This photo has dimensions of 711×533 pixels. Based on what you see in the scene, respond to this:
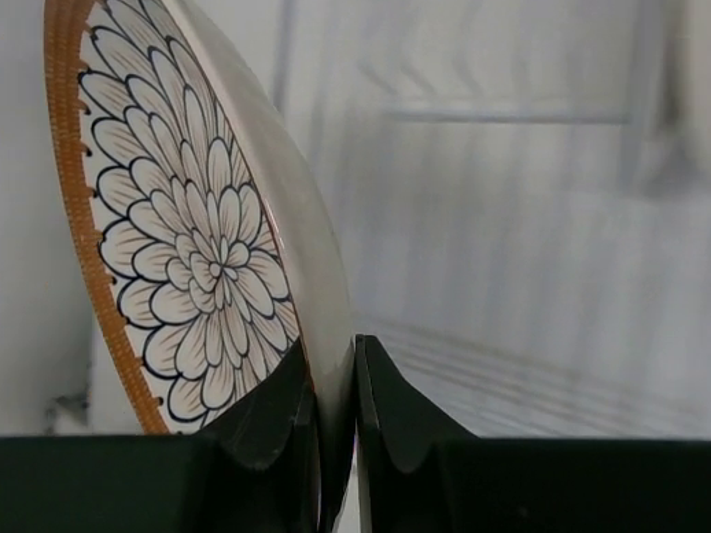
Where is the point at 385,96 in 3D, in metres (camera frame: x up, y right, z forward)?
(0.128, 0.022, 0.408)

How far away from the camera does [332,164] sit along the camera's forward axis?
44.1 cm

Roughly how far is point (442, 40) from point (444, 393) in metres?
0.249

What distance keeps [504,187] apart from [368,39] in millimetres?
163

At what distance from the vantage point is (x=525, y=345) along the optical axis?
34.9 cm

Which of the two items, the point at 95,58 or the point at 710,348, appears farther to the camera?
the point at 710,348

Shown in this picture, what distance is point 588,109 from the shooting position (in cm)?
32.2

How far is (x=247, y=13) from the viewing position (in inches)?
19.57

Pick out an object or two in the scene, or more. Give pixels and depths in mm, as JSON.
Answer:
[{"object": "brown-rimmed plate", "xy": [176, 258], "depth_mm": 203}, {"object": "dish rack", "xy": [512, 109], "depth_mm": 350}]

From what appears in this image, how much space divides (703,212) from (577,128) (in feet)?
0.275

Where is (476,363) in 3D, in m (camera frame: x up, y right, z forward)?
(-0.066, 0.083, 0.370)

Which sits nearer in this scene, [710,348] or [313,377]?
[313,377]

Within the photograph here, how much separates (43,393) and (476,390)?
67.4 centimetres

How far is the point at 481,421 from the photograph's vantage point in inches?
14.54

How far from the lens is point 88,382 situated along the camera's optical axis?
817 mm

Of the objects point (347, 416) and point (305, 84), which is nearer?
point (347, 416)

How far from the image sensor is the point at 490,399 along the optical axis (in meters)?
0.365

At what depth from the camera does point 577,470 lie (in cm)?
3.3
